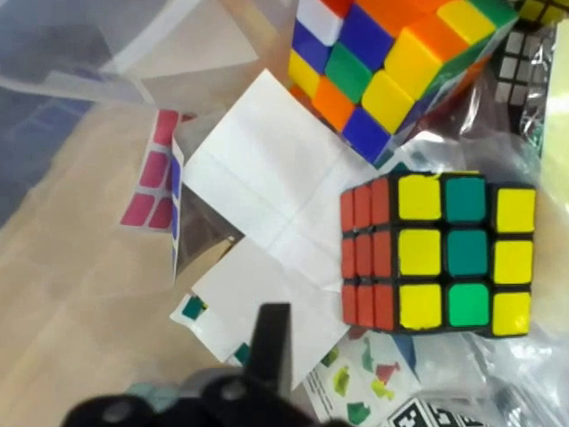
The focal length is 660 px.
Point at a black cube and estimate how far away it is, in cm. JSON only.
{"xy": [439, 253], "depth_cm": 22.5}
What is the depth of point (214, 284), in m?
0.254
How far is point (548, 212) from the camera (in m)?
0.237
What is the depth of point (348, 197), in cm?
25.9
